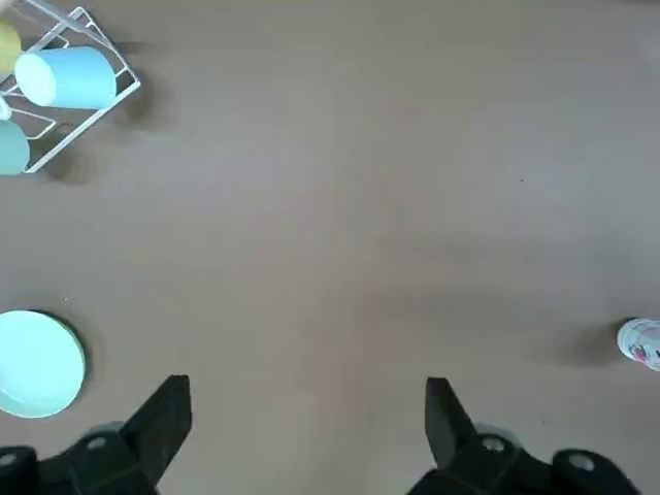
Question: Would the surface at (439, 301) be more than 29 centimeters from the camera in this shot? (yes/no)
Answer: yes

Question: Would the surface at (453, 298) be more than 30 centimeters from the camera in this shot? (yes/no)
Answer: yes

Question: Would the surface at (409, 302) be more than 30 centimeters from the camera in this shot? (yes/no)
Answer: yes

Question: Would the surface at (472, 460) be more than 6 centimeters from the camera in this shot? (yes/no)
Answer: yes

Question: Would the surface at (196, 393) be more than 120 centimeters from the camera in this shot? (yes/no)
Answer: no

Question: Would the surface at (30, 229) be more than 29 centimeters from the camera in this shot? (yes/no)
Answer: yes

